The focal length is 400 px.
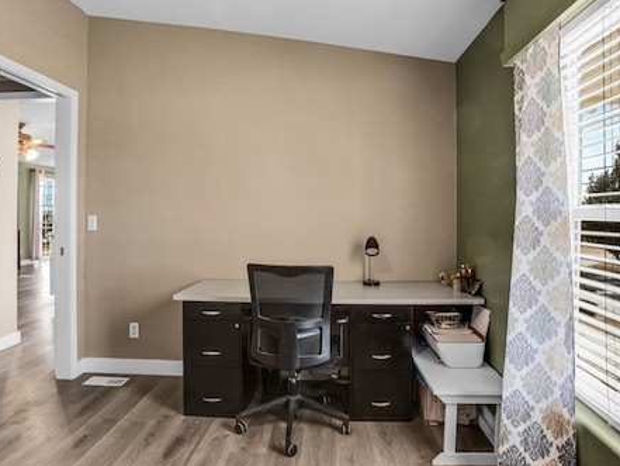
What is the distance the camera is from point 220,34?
123 inches

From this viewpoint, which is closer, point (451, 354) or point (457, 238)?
point (451, 354)

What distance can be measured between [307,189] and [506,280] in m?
1.52

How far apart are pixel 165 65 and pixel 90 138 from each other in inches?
32.9

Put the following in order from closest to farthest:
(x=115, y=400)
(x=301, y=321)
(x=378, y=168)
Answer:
(x=301, y=321) < (x=115, y=400) < (x=378, y=168)

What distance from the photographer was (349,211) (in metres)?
3.16

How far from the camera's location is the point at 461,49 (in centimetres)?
292

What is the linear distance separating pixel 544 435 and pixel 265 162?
7.76 feet

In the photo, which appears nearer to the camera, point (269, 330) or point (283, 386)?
point (269, 330)

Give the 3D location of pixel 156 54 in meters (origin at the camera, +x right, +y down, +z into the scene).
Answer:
(-1.22, -1.41, 3.11)

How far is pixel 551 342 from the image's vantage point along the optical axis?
1.67m

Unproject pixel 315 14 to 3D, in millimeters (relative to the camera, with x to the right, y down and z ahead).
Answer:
(29, -1444, 2674)

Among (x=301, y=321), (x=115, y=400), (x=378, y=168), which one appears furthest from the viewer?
(x=378, y=168)

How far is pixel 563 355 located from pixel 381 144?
196 centimetres

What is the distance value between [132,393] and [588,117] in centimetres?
306

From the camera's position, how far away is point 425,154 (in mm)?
3163

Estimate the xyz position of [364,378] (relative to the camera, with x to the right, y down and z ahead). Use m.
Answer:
(0.33, 0.90, 2.53)

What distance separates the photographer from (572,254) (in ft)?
5.73

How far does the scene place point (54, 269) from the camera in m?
3.03

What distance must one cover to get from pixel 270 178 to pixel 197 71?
1.02 metres

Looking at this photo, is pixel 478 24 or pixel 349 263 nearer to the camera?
pixel 478 24

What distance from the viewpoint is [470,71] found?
283cm

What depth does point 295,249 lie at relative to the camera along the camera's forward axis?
3.15 metres
